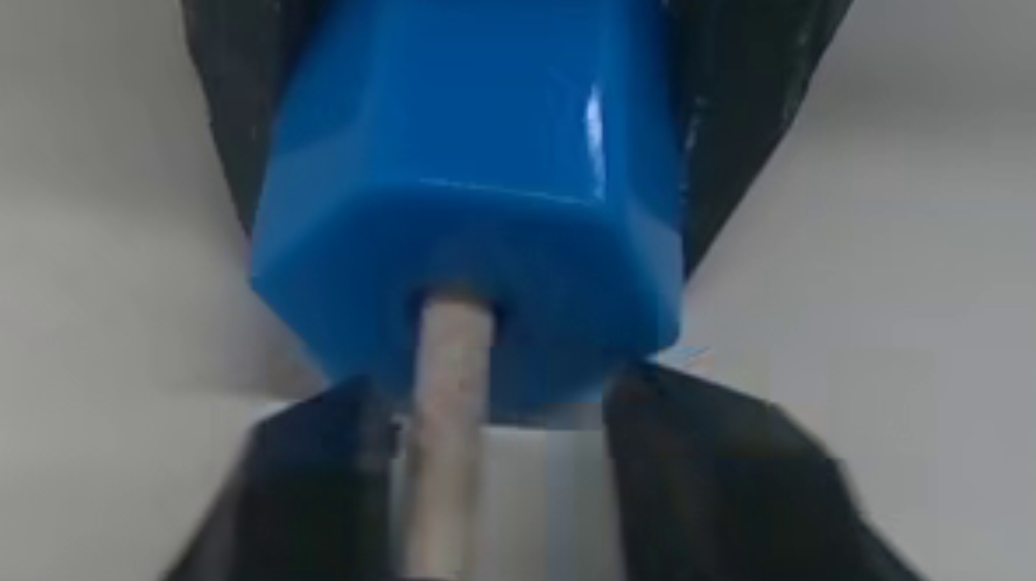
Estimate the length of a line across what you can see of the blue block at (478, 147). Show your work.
Real size ≈ 3.0 cm
Edges: (278, 122), (681, 174)
Size in pixels = sqrt((681 - 278)^2 + (174 - 122)^2) = 406 px
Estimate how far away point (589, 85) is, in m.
0.094
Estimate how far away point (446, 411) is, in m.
0.092
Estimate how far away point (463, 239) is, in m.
0.092
